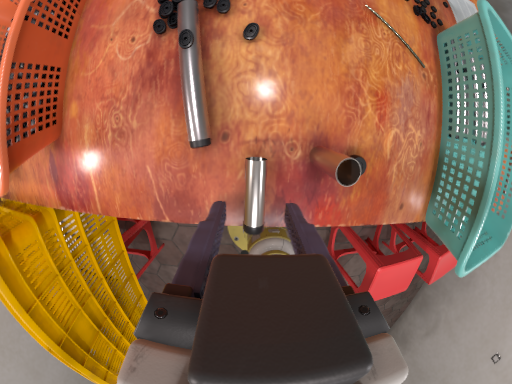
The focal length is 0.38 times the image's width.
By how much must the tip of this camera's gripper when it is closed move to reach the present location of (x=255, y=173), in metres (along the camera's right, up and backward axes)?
(0.000, 0.034, -0.014)

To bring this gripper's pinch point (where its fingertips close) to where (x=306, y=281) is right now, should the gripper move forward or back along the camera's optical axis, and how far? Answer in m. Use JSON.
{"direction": "back", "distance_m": 0.128}

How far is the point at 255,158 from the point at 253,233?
7.9 centimetres

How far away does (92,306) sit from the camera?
0.308 meters

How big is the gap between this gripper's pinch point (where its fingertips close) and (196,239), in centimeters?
7.1

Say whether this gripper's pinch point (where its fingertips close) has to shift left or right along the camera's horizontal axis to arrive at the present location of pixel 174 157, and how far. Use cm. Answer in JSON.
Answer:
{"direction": "left", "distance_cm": 8.8}

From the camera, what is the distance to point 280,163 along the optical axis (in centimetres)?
20.2

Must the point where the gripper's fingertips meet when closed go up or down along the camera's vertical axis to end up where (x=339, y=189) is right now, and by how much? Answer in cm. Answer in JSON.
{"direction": "up", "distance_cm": 1.9}

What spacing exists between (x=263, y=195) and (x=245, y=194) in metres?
0.018

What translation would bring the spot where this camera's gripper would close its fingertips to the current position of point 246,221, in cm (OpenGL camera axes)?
(-1.0, -1.5, -3.5)

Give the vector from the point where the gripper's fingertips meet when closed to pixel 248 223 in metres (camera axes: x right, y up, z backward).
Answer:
(-0.008, -0.017, -0.034)

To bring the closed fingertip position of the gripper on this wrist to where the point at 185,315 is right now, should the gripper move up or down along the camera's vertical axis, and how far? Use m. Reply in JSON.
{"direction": "down", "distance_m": 0.022}

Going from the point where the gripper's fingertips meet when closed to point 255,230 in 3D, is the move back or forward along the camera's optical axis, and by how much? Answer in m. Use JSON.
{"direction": "forward", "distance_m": 0.035}

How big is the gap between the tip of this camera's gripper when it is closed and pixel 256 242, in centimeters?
58.0

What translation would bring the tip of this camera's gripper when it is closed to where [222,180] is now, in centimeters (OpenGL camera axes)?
(-3.6, 2.9, -3.9)

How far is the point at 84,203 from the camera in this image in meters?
0.211

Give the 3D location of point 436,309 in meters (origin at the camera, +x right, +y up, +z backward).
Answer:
(1.876, -1.221, -1.106)

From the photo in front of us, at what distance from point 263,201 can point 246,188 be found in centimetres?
2.2

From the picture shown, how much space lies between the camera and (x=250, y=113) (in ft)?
0.602

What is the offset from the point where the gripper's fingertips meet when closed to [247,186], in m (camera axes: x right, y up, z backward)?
(-0.008, 0.022, -0.022)
